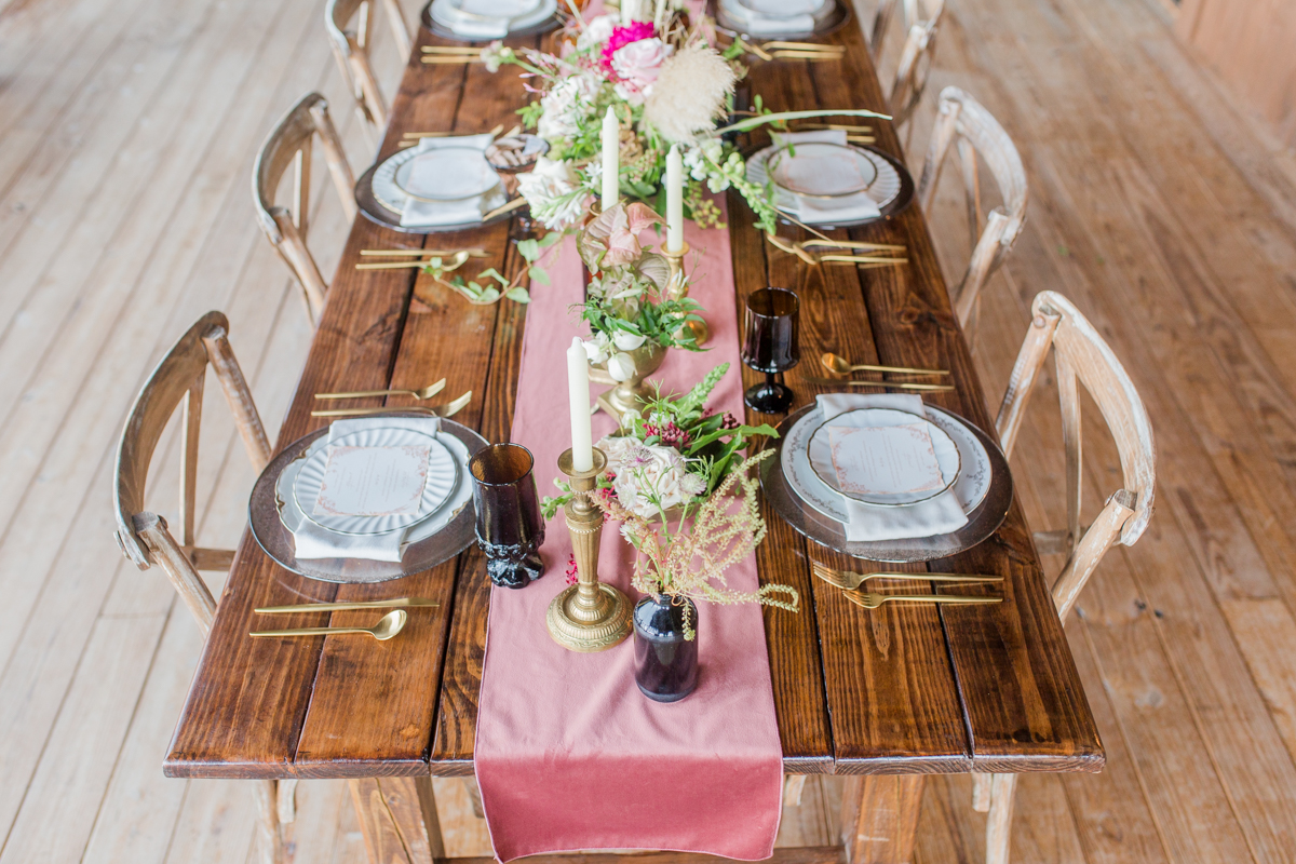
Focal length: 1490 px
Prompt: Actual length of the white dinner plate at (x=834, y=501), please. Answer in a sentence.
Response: The true length of the white dinner plate at (x=834, y=501), not its pixel size, is 1 foot.

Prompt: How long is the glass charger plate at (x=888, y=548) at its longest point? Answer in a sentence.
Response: Judging from the image, the glass charger plate at (x=888, y=548) is about 1 foot long.

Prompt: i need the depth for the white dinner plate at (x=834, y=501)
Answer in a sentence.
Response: The depth at the white dinner plate at (x=834, y=501) is 6 feet.

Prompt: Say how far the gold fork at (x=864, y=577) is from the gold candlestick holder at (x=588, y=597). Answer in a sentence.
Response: The gold candlestick holder at (x=588, y=597) lies at a distance from the gold fork at (x=864, y=577) of about 1 foot.

